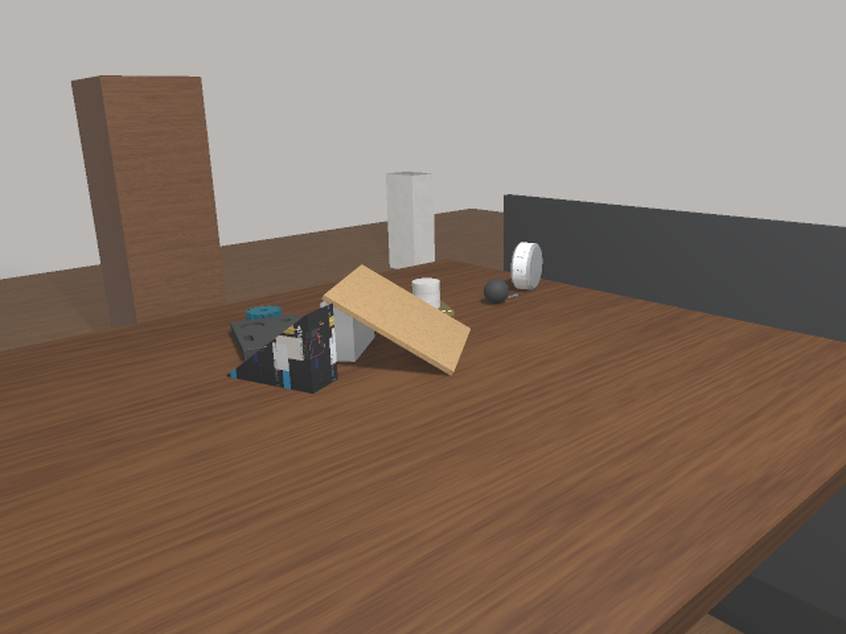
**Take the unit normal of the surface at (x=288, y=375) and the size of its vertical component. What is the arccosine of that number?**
About 90 deg.

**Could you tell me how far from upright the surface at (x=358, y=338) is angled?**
About 1 deg.

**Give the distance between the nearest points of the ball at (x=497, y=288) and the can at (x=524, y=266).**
About 5.3 centimeters.

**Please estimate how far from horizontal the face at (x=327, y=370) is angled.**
About 90 deg.

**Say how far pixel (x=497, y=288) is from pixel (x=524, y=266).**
About 9.4 centimeters.

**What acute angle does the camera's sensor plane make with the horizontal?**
About 73 deg.

